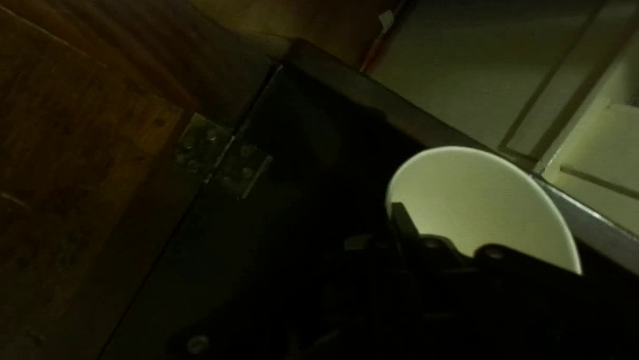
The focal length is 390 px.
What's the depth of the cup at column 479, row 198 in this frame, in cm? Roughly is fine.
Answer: 19
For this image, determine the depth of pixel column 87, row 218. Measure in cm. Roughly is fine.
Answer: 27
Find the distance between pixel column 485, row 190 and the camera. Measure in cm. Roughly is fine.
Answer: 19
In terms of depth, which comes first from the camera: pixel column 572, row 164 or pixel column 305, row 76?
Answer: pixel column 305, row 76
